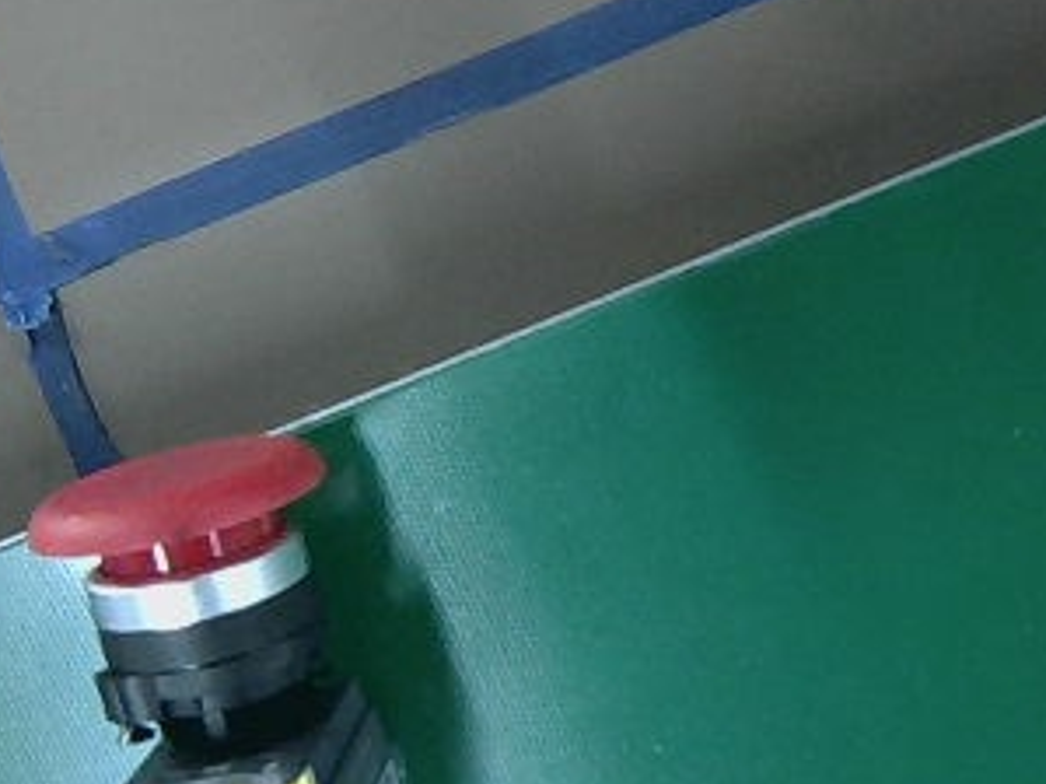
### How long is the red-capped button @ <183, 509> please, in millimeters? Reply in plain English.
The object referred to as the red-capped button @ <183, 509> is roughly 39 millimeters long.

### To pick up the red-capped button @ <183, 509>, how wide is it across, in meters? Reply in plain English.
To grasp the red-capped button @ <183, 509>, the gripper must open about 0.018 meters.

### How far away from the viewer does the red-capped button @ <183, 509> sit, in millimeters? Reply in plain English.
The red-capped button @ <183, 509> lies at roughly 215 millimeters from the camera.

